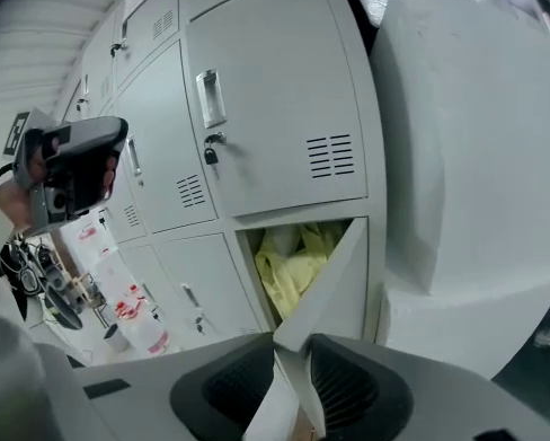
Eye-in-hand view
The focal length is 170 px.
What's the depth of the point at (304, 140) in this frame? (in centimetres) 25.8 centimetres
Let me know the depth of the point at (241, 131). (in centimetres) 27.9 centimetres
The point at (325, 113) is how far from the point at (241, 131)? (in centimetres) 13.5 centimetres
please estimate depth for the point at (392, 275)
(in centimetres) 27.8 centimetres
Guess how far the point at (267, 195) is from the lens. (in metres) 0.302 metres
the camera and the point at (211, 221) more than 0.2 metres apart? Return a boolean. true
